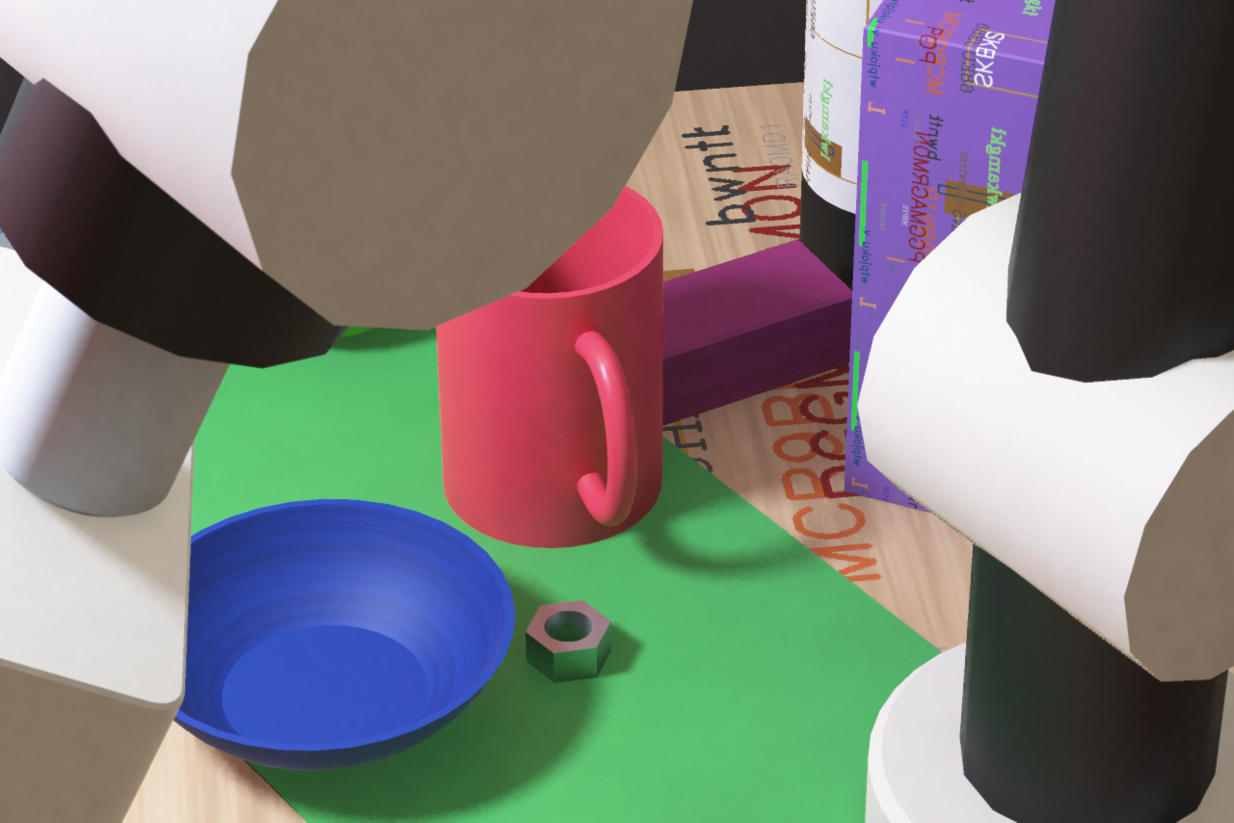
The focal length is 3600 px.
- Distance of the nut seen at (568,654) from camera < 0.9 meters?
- no
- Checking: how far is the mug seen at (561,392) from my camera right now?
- 1.24 meters
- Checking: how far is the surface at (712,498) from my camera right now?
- 1.30 meters
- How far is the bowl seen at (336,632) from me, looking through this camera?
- 1.24 meters
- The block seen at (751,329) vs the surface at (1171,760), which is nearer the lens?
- the surface at (1171,760)
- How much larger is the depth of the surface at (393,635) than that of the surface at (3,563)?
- 0.50 meters
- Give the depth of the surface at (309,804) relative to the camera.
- 1.17 meters
